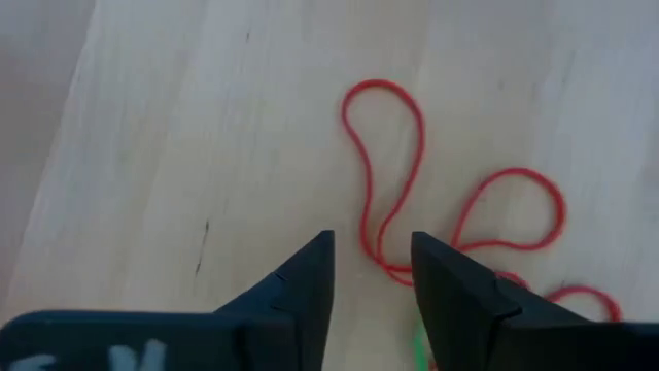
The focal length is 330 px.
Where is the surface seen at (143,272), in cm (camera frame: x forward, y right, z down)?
(13.5, -7.7, 3.4)

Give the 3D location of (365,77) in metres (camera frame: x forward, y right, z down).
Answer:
(0.138, 0.013, -0.046)

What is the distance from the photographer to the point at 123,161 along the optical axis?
0.455 feet

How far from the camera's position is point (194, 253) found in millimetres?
135

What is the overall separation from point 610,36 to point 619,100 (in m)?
0.027

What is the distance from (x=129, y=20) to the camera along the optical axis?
0.471ft

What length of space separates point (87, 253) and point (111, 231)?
13 millimetres

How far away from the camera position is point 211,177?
0.449ft

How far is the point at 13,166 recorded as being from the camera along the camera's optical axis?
140 mm

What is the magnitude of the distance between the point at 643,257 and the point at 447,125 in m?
0.091

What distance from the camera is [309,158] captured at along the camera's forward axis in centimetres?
13.6

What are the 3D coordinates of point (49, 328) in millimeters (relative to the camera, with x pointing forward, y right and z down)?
(36, -31, 15)

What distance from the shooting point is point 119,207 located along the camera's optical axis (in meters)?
0.137

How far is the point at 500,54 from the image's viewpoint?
5.37 inches

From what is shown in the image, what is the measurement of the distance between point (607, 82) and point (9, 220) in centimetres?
25.3

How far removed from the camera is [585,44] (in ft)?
0.445

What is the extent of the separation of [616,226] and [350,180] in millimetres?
106

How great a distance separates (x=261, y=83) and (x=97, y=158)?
7.6 centimetres
